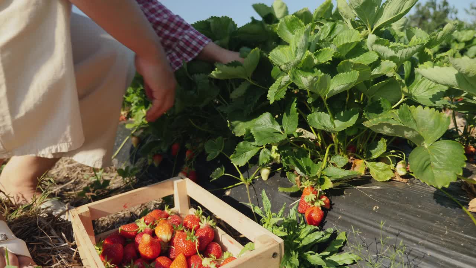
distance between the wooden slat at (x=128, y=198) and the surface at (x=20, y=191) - 0.268 metres
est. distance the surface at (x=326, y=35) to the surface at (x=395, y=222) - 0.298 metres
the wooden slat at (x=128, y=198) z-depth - 0.732 metres
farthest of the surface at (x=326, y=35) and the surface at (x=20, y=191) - The surface at (x=20, y=191)
